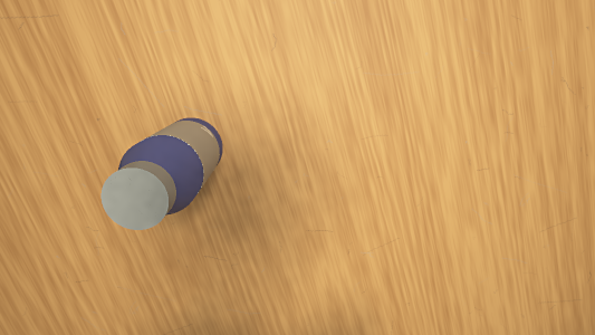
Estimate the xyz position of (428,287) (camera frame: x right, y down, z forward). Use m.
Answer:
(0.107, 0.099, 0.341)

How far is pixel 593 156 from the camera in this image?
0.315m

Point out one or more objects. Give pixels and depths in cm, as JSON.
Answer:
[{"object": "bottle", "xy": [162, 173], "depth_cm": 20.2}]

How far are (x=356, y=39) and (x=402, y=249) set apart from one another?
164mm

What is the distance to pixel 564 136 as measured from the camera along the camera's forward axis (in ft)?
1.018

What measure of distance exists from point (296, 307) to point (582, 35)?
29.5cm

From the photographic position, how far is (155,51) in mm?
293

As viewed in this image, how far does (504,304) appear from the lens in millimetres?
346

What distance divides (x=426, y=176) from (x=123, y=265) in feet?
0.796

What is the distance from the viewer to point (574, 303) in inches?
13.65

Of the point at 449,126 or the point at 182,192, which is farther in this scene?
the point at 449,126

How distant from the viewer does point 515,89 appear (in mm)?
301

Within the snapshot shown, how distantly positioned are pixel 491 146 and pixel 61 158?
1.029 feet

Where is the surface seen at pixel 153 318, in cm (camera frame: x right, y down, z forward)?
(-11.5, 12.2, 34.5)

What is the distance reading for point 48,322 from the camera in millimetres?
344

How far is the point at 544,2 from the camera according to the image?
28.7 cm
